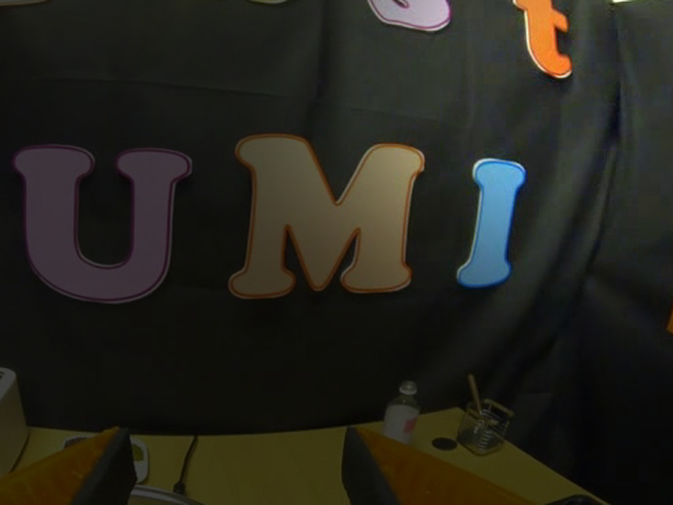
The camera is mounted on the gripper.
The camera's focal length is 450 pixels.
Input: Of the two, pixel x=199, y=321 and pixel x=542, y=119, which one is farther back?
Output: Pixel x=542, y=119
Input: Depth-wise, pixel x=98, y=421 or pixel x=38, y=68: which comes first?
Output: Pixel x=38, y=68
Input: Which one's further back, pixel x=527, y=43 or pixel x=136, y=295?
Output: Pixel x=527, y=43
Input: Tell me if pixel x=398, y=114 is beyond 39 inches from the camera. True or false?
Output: False
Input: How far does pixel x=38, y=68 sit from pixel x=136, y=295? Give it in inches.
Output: About 18.6 inches
